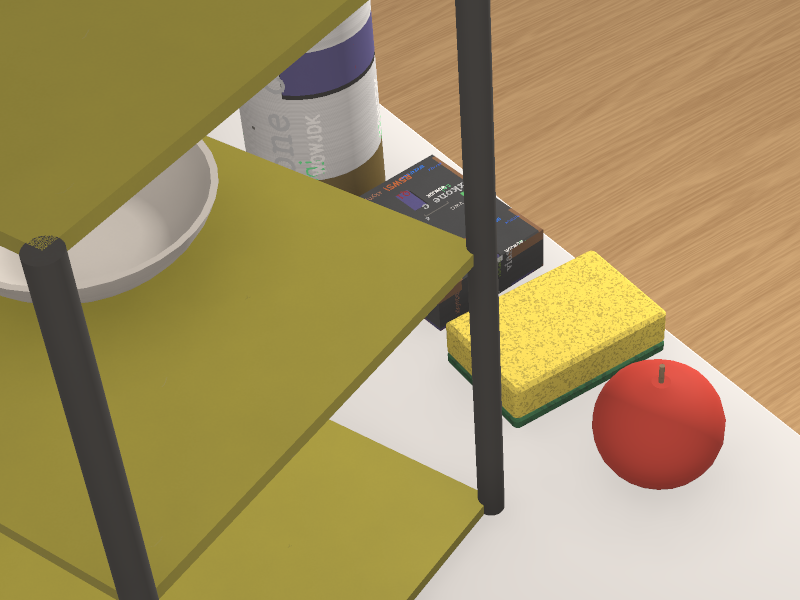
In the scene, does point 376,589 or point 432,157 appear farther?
point 432,157

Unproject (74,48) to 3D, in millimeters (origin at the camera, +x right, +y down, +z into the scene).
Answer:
(-100, -77, 509)

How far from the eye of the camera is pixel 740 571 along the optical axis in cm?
73.8

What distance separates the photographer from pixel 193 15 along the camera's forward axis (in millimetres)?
519

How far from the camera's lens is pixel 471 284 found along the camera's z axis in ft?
2.21

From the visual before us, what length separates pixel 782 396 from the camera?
2.02m

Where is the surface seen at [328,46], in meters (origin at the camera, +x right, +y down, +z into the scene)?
(-0.036, -0.128, 0.841)

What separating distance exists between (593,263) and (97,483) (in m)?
0.41

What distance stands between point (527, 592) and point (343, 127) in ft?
0.91

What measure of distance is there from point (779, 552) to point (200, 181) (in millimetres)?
306

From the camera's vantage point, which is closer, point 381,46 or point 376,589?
point 376,589

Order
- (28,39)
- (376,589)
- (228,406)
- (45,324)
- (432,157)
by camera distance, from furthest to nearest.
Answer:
(432,157), (376,589), (228,406), (28,39), (45,324)

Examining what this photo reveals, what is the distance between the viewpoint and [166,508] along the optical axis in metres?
0.57

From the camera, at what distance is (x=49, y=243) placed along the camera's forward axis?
0.44 metres

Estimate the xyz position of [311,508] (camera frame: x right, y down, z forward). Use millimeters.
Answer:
(-41, 97, 772)

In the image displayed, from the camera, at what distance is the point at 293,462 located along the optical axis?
79.3cm

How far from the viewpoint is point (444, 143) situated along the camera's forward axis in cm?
243.1

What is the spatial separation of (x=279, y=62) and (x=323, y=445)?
1.087ft

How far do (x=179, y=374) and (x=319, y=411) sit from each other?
0.189 feet

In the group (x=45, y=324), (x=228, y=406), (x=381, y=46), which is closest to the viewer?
(x=45, y=324)

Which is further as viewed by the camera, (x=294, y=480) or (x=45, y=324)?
(x=294, y=480)

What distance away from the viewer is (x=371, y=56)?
87.5 cm

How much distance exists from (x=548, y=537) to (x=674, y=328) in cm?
139.3
